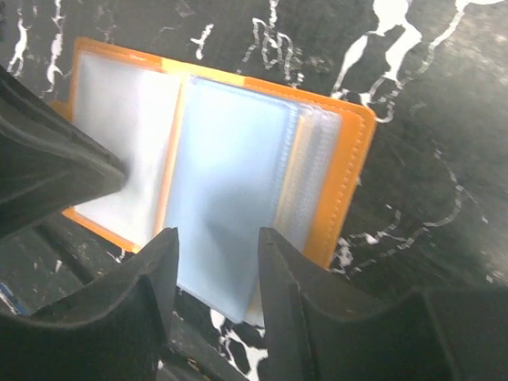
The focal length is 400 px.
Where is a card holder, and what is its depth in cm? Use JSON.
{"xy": [239, 122], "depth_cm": 15.3}
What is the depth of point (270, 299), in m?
0.113
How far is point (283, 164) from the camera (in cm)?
14.4
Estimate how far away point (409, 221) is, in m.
0.146
